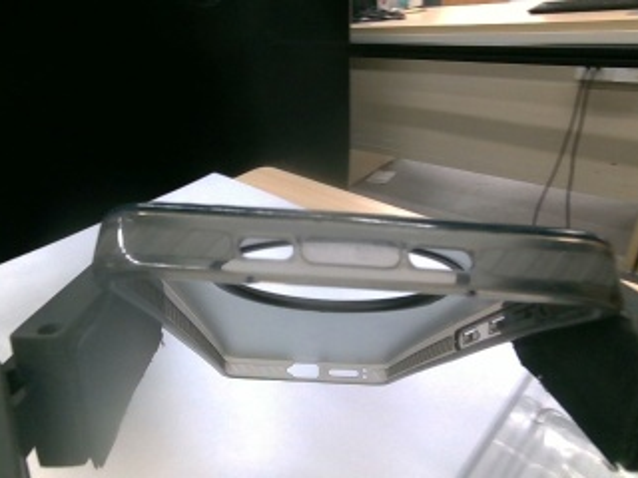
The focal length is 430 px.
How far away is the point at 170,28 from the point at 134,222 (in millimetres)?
1050

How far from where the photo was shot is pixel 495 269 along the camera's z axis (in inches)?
2.46

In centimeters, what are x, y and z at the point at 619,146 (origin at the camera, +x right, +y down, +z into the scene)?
(84.5, -26.2, 127.0)

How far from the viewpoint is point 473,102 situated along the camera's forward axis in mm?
1481

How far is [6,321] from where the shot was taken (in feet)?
1.40

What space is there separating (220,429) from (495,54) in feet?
3.31

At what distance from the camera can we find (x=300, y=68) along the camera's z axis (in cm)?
126.9

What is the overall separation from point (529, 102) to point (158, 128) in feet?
3.59

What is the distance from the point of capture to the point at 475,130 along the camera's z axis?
4.983 feet

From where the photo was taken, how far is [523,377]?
0.32 meters

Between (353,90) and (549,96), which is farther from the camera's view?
(353,90)

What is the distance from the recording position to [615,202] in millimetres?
1352

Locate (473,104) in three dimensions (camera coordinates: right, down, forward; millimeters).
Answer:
(515, -452, 1483)

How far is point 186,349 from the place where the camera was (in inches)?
14.60

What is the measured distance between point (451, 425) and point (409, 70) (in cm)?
149.9

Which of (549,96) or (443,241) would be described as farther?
(549,96)

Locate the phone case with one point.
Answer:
(359, 289)

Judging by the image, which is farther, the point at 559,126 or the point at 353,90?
the point at 353,90
